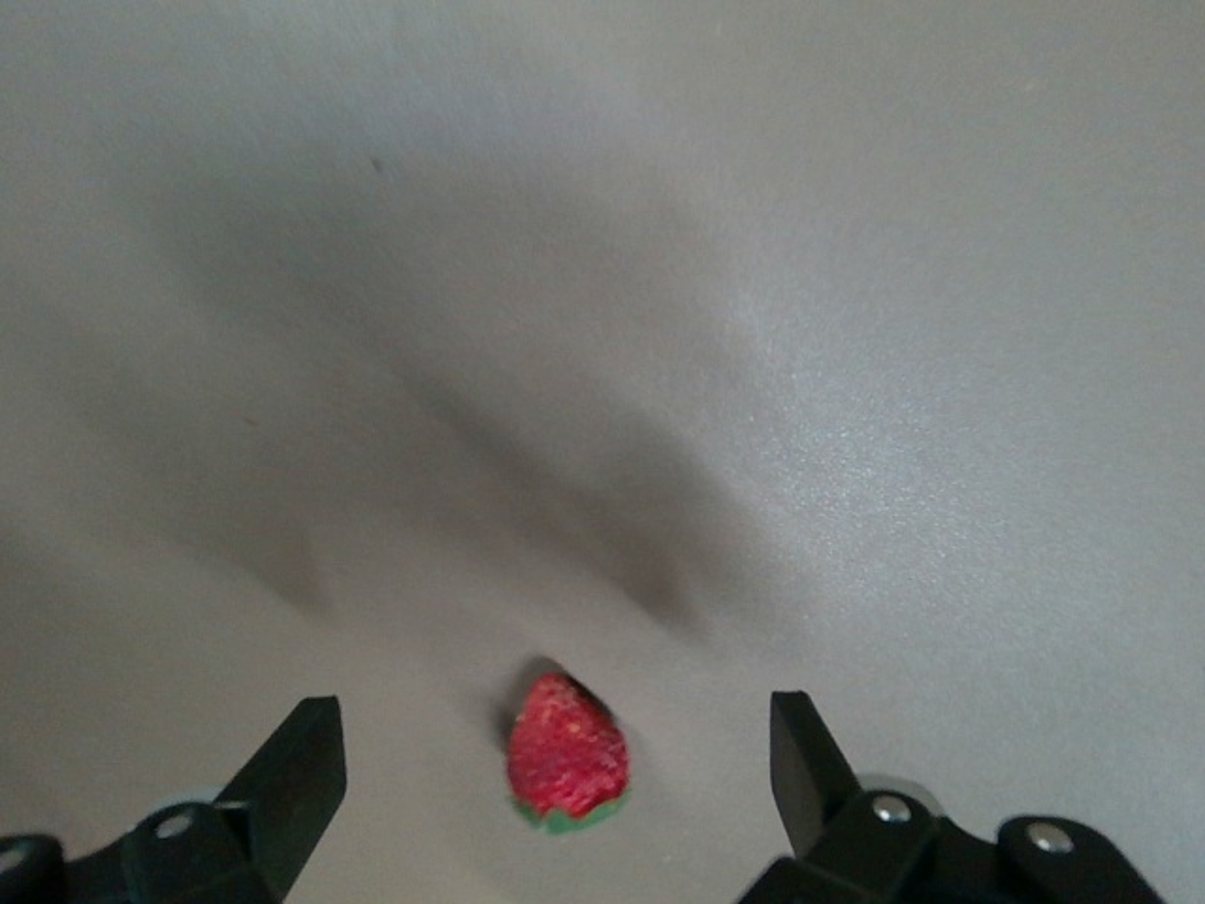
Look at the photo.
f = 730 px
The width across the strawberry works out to 1.3 inches.
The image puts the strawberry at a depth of 7.0 inches.
